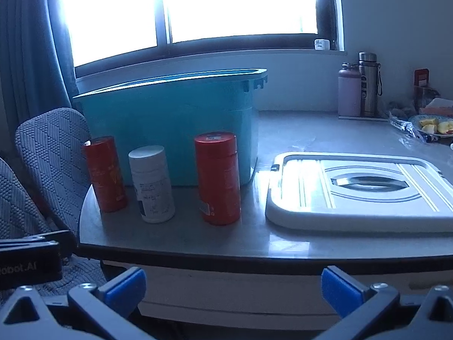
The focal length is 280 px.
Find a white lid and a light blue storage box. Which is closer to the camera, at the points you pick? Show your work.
White lid: pixel (148, 157), depth ≈ 32.1 cm
Light blue storage box: pixel (165, 112), depth ≈ 37.4 cm
Compare the depths: 32.1 < 37.4
Closer: white lid
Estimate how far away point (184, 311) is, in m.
0.390
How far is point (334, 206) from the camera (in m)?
0.343
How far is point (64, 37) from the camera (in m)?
0.889
